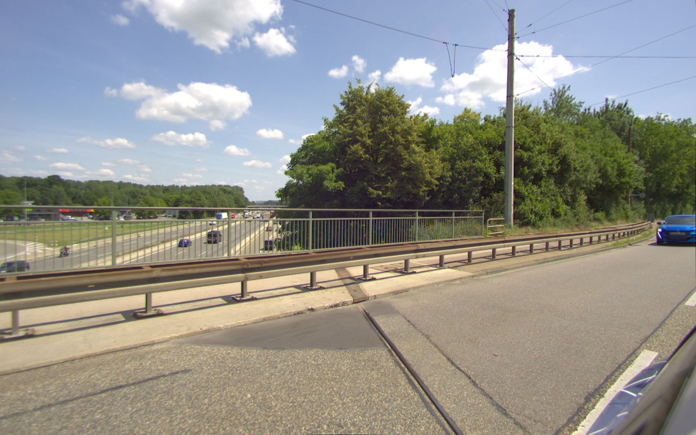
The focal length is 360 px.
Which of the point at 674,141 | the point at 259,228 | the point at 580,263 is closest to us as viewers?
the point at 259,228

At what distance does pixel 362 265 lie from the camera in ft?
22.5

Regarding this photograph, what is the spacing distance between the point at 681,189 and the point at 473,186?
66209 millimetres

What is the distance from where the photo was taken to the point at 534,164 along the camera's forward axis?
72.6 feet

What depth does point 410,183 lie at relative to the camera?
17.2 meters

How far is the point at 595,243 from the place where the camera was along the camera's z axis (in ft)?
54.1

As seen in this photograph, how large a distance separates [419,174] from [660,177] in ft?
193

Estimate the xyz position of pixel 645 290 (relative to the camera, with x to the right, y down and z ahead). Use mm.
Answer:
(5754, 1405, 6849)

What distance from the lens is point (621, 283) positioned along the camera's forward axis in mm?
7477

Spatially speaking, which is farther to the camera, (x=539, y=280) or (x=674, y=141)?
(x=674, y=141)

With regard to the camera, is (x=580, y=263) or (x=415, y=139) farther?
(x=415, y=139)

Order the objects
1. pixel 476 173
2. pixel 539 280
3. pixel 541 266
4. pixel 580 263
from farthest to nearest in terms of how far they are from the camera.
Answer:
pixel 476 173, pixel 580 263, pixel 541 266, pixel 539 280

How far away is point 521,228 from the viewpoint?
67.7ft

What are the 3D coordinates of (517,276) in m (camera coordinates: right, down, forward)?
(4.10, 1.43, 8.45)

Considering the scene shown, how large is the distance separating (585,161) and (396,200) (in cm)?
1762

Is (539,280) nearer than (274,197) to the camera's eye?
Yes

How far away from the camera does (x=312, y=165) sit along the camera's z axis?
57.2ft

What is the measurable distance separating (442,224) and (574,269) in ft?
29.0

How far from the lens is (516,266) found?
32.0ft

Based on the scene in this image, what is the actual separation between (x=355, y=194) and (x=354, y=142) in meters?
2.68

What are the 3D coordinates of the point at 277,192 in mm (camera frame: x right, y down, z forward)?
(-3219, -961, 17497)

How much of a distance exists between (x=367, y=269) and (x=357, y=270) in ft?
0.82

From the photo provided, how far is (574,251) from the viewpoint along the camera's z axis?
1355cm
